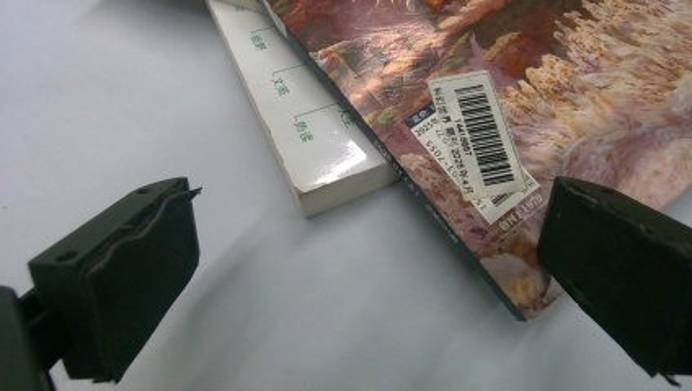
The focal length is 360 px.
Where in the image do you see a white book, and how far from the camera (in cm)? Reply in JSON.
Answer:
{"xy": [302, 123], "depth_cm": 11.2}

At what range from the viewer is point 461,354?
102 millimetres

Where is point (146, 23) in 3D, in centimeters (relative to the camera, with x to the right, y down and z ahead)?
(-8.7, -7.5, 15.4)

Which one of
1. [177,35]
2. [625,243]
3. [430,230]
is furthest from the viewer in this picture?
[177,35]

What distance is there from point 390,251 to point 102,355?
0.260ft

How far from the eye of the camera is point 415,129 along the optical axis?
0.110 m

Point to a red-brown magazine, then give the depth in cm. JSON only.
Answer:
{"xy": [529, 90], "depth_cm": 11.6}

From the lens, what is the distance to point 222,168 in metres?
0.125

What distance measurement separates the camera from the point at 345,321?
0.105 meters

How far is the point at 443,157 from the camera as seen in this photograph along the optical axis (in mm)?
107

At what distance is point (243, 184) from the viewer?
12.2cm

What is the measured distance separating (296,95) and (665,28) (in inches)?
5.19

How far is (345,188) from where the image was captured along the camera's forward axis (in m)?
0.112

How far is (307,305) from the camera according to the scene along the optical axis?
106mm

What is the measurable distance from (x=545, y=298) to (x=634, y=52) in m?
0.095

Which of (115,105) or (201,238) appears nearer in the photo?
(201,238)

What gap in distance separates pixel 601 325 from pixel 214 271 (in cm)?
10.0

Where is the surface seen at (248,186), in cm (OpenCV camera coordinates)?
(-3.3, -0.3, 12.2)

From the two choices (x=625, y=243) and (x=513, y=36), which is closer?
(x=625, y=243)
